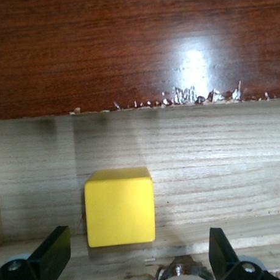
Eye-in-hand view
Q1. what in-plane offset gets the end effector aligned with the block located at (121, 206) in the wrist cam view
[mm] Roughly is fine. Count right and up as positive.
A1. [-15, 16]

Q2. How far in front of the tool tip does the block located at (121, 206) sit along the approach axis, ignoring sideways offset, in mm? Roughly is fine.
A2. 8

